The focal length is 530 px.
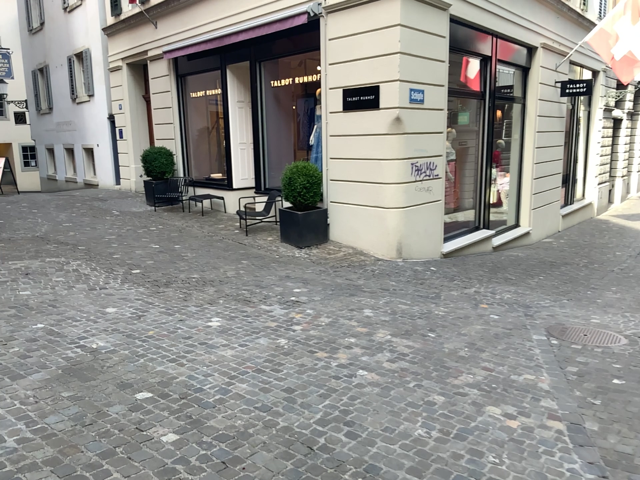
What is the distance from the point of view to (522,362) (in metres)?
4.32

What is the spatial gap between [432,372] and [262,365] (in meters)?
1.26

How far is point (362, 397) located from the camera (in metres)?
3.43

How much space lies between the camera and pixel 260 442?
2.79m

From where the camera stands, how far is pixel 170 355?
3.98 m

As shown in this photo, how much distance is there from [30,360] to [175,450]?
5.44 ft

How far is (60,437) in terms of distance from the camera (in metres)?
2.71

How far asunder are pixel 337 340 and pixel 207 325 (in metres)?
1.17

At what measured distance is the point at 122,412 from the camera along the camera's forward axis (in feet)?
9.95

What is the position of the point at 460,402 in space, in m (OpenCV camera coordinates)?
(0.94, 1.05, 3.45)

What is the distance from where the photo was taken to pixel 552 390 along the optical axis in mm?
3752

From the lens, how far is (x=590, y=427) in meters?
3.18

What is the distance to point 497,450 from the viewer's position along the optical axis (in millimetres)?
2867

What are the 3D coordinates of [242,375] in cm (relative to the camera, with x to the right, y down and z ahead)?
(-50, 93, 368)

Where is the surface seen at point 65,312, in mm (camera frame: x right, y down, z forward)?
(-2269, 657, 4859)
